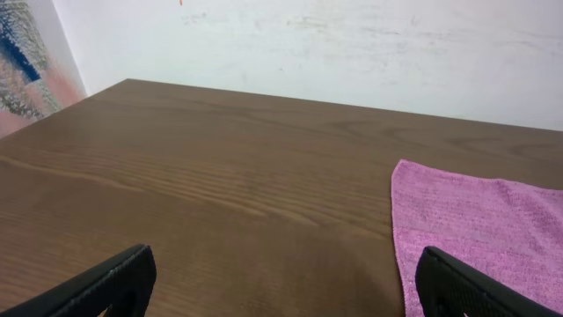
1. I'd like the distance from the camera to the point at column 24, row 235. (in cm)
30.2 centimeters
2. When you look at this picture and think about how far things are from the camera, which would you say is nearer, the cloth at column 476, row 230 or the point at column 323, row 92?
the cloth at column 476, row 230
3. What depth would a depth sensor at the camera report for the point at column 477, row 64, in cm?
53.4 centimeters
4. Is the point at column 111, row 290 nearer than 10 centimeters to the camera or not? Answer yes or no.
yes
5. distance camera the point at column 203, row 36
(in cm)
65.4 centimeters
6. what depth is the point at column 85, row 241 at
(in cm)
29.7 centimeters
